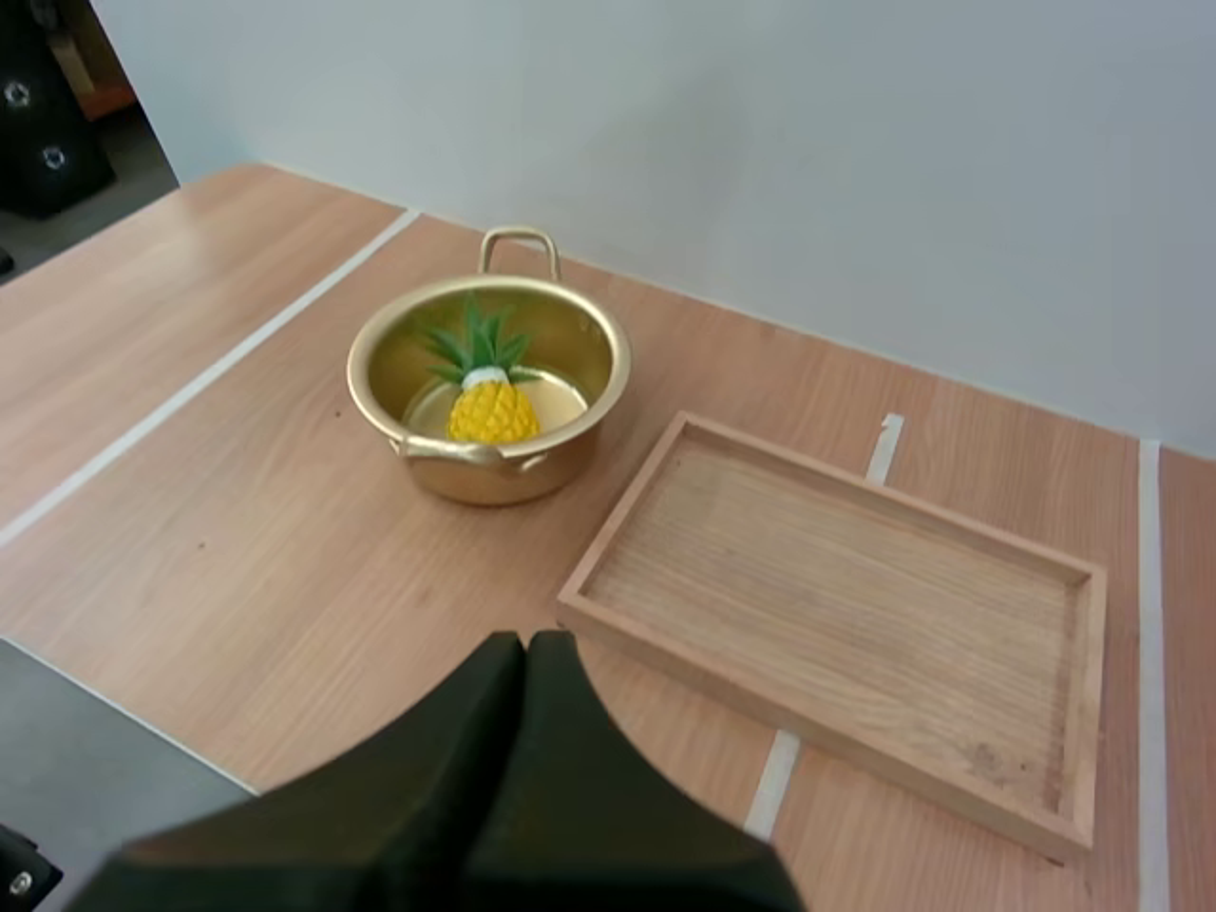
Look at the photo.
Prompt: Would cropping away the right half of the photo leave the part of the wooden tray at <846, 616> in it? Answer in JSON.
Response: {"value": "no"}

Prompt: Would shoving the wooden tray at <846, 616> rightward bring it closer to the middle of the picture? Answer in JSON.
Response: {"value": "no"}

